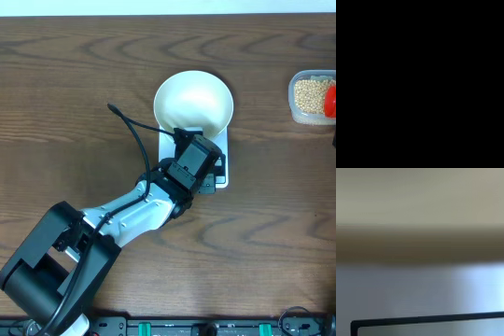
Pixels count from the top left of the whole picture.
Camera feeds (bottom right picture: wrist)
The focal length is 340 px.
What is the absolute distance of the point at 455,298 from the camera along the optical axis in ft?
0.344

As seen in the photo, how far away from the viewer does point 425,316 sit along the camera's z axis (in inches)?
3.98

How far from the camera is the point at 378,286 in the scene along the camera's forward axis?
97mm

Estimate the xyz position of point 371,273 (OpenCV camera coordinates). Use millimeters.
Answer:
(-14, 6, 97)

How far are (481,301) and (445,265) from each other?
16 millimetres

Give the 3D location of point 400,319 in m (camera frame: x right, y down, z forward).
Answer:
(-0.006, 0.020, 0.098)

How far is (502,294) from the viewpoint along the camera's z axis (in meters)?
0.110

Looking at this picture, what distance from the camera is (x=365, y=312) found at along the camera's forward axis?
9.5 centimetres

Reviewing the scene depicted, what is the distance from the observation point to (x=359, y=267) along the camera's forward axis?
0.316 feet

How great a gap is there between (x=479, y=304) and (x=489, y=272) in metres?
0.011

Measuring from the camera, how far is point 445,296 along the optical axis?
0.340 ft

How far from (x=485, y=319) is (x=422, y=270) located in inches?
1.01

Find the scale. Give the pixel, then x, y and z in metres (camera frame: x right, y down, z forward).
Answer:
(468, 299), at (0.015, 0.015, 0.106)

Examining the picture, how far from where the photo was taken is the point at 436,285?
103 millimetres
